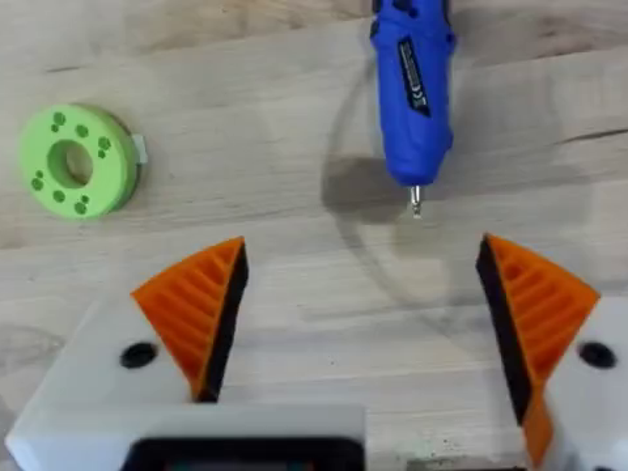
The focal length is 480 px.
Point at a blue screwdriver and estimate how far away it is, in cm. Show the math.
Location: (411, 37)
Edges: (380, 108), (448, 108)
Apparent size = 448 - 380 = 68 px
Physical size ≈ 4.5 cm
Distance = focal length × physical size / apparent size = 480 × 4.5 / 68 = 31.8 cm
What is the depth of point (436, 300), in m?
0.386
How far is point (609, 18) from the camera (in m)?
0.326
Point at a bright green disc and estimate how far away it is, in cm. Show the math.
Location: (68, 126)
Edges: (21, 161), (136, 161)
Apparent size = 136 - 21 = 115 px
Physical size ≈ 9.0 cm
Distance = focal length × physical size / apparent size = 480 × 9.0 / 115 = 37.6 cm
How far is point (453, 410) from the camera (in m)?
0.409
